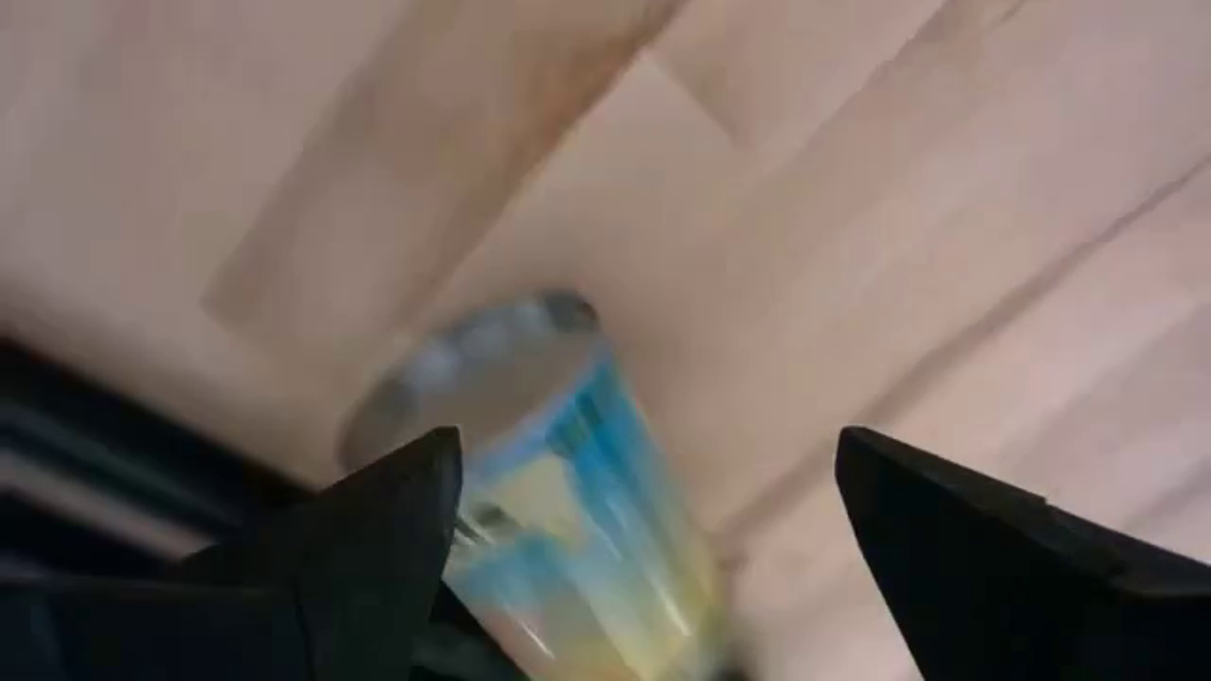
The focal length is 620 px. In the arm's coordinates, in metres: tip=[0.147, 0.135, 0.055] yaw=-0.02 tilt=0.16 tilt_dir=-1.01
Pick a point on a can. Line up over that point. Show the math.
Can: at (540, 471)
Where the gripper would land: (613, 288)
Gap right in the picture ≈ -0.022 m
Gap up in the picture ≈ -0.019 m
Picture right, in the arm's axes = (cos(yaw), sin(yaw)) = (cos(-0.02), sin(-0.02)) = (1.000, -0.020)
Picture up, in the arm's axes = (-sin(yaw), cos(yaw)) = (0.020, 1.000)
Move = gap right · picture right + gap up · picture up = -0.022 · (1.000, -0.020) + (-0.019) · (0.020, 1.000) = (-0.022, -0.019) m
Goal = tip + move = (0.147, 0.135) + (-0.022, -0.019) = (0.125, 0.116) m
Length of the move = √((-0.022)² + (-0.019)²) = 0.029 m
Already lined up (within 0.02 m)? 0.029 ≥ 0.02, so no
